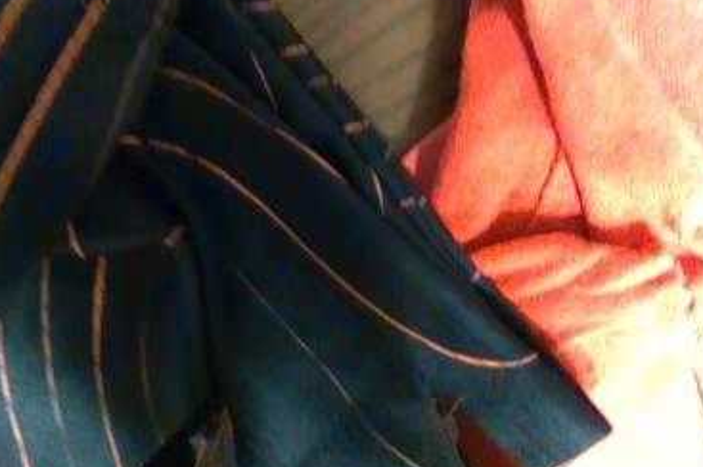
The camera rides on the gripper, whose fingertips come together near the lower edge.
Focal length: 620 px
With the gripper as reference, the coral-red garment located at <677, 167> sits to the right.
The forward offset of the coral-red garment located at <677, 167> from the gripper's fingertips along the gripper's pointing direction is 0.03m.
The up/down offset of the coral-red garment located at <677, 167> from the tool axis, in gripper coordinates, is 0.04m up.
